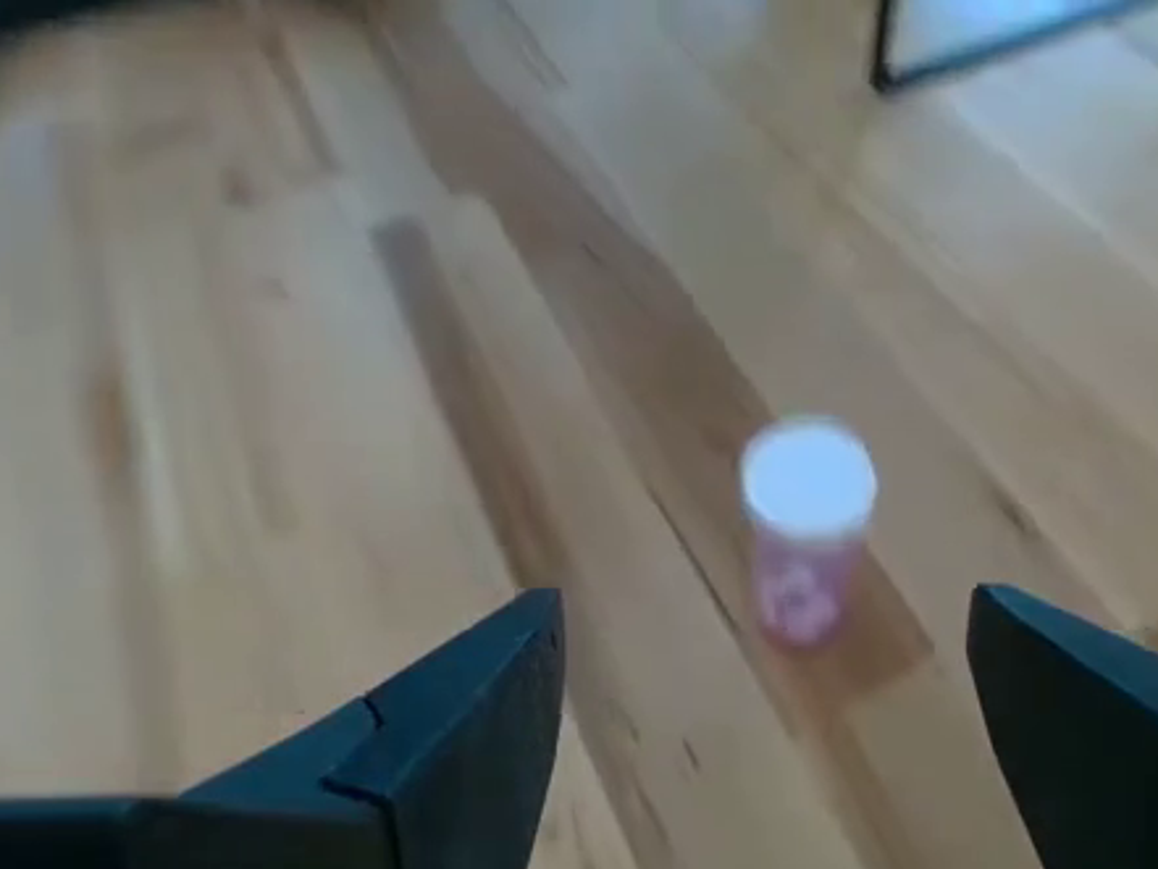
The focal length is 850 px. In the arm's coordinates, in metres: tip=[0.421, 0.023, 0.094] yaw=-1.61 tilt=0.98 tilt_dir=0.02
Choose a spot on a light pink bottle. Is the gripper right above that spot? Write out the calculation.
Light pink bottle: pixel (807, 557)
Going straight down, the gripper lands at: (784, 817)
Error right in the image ≈ 0.007 m
Error up in the image ≈ 0.037 m
Image right, in the arm's axes = (cos(yaw), sin(yaw)) = (cos(-1.61), sin(-1.61)) = (-0.039, -0.999)
Image up, in the arm's axes = (-sin(yaw), cos(yaw)) = (0.999, -0.039)
Move = error right × image right + error up × image up = 0.007 × (-0.039, -0.999) + 0.037 × (0.999, -0.039) = (0.037, -0.008) m
Target = tip + move = (0.421, 0.023) + (0.037, -0.008) = (0.458, 0.015) m
Length of the move = √(0.037² + (-0.008)²) = 0.038 m
Lined up (within 0.02 m)? 0.038 ≥ 0.02, so no
